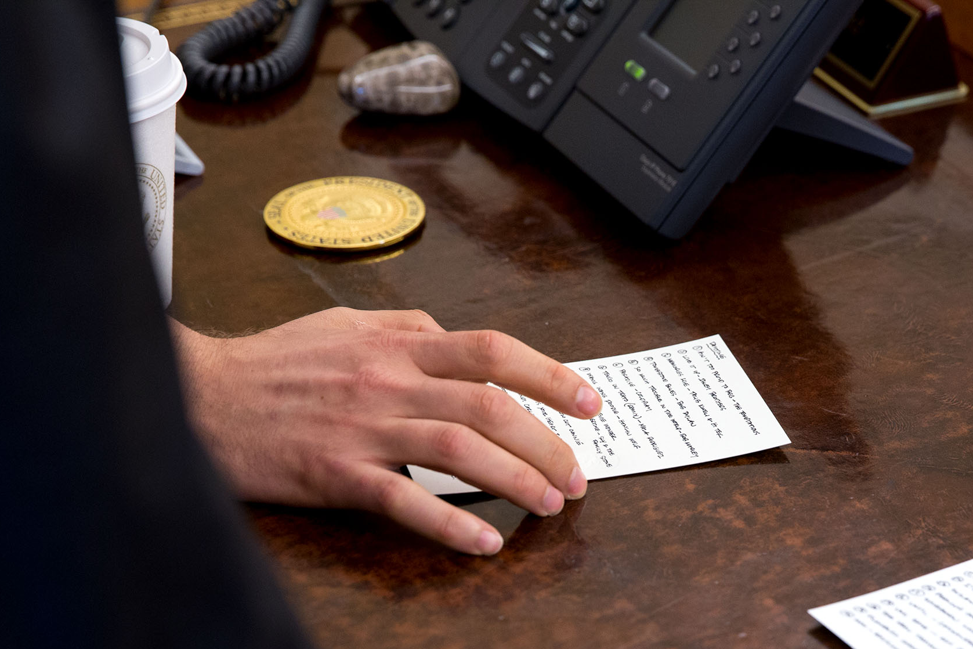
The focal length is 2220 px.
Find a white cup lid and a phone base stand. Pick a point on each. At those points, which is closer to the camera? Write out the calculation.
White cup lid: pixel (148, 71), depth ≈ 90.1 cm
Phone base stand: pixel (840, 124), depth ≈ 106.5 cm
Depths: 90.1 < 106.5
Closer to the camera: white cup lid
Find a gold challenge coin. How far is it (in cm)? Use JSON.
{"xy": [346, 214], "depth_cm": 104.0}
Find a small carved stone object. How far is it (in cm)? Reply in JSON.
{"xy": [401, 80], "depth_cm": 112.4}
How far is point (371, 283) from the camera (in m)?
0.997
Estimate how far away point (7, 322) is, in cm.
57.3
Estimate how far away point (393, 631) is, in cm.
80.4
